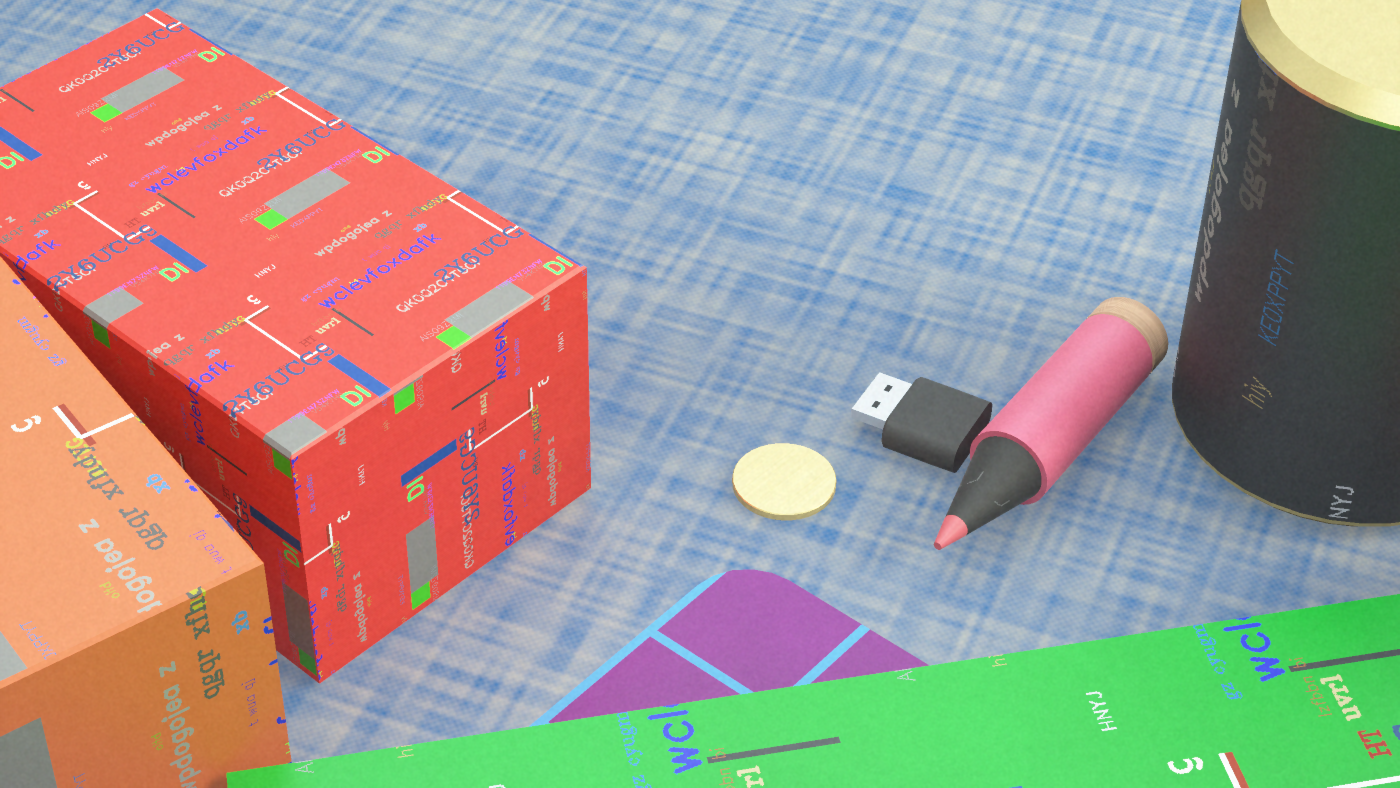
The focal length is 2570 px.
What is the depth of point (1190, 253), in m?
0.621
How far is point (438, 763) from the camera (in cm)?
46.4
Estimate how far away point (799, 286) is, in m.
0.610
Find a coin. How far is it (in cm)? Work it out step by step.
Location: (784, 481)
Edge pixels: (732, 481), (835, 481)
Apparent size = 835 − 732 = 103 px
Real size ≈ 2.2 cm
Distance from the camera = focal length × real size ÷ apparent size = 2570 × 2.2 ÷ 103 = 54.9 cm
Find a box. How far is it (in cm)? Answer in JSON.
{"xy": [299, 324], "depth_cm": 50.0}
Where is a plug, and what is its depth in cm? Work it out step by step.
Location: (923, 419)
Edge pixels: (861, 396), (974, 438)
Apparent size = √((974 − 861)² + (438 − 396)²) = 121 px
Real size ≈ 2.8 cm
Distance from the camera = focal length × real size ÷ apparent size = 2570 × 2.8 ÷ 121 = 59.5 cm
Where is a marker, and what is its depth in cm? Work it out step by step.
Location: (1056, 414)
Edge pixels: (1010, 400), (1075, 457)
Apparent size = √((1075 − 1010)² + (457 − 400)²) = 86 px
Real size ≈ 1.9 cm
Distance from the camera = focal length × real size ÷ apparent size = 2570 × 1.9 ÷ 86 = 56.8 cm
